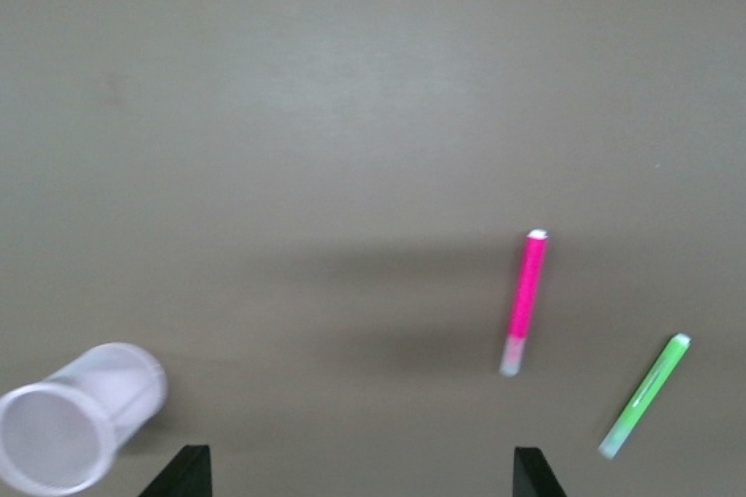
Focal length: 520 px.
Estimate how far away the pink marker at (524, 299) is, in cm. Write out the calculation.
Real size ≈ 13.3 cm
Edges: (509, 375), (539, 229)
Apparent size = √((539 - 509)² + (375 - 229)²) = 149 px
Depth = focal length × real size / apparent size = 520 × 13.3 / 149 = 46.4 cm
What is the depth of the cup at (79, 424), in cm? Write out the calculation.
Real size ≈ 8.7 cm
Edges: (53, 373), (105, 473)
Apparent size = √((105 - 53)² + (473 - 373)²) = 113 px
Depth = focal length × real size / apparent size = 520 × 8.7 / 113 = 40.0 cm
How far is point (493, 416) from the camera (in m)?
0.477
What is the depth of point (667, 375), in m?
0.455
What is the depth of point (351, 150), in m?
0.428
